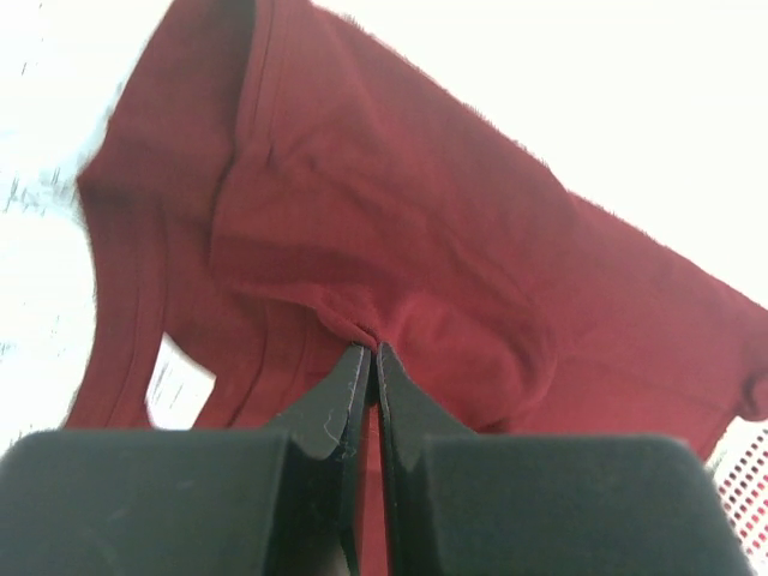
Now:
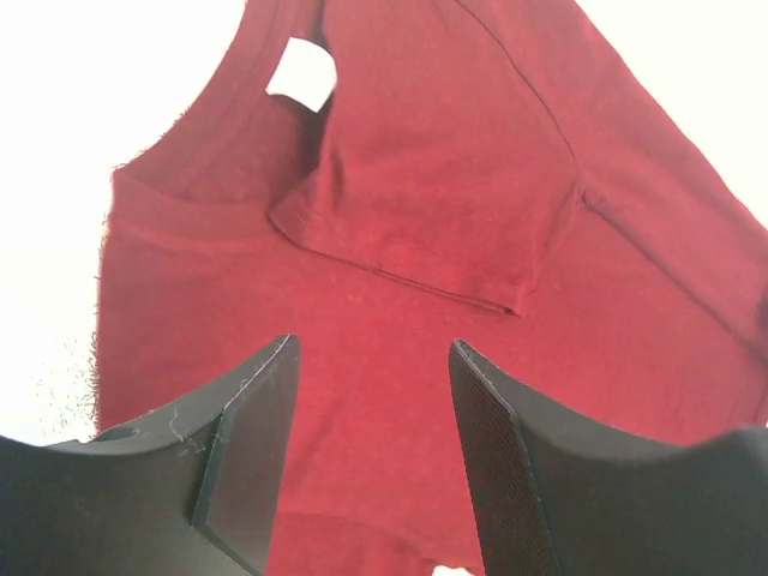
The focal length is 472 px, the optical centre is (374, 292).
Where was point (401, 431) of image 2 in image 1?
hidden
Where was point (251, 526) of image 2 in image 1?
on the gripper
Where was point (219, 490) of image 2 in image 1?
on the gripper
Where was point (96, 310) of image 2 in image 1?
out of view
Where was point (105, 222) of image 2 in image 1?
out of view
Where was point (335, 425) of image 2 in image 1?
hidden
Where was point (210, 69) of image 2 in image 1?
out of view
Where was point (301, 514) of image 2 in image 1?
hidden
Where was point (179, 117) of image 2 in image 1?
out of view
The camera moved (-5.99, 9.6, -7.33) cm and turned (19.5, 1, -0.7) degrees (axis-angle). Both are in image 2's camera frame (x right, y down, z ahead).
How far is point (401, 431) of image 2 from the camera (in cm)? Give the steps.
Same point in image 1: hidden, so can't triangulate
Depth ≈ 29.2 cm
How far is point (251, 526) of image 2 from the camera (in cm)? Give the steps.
Same point in image 1: it moves with the camera, so can't triangulate
Depth ≈ 9.7 cm
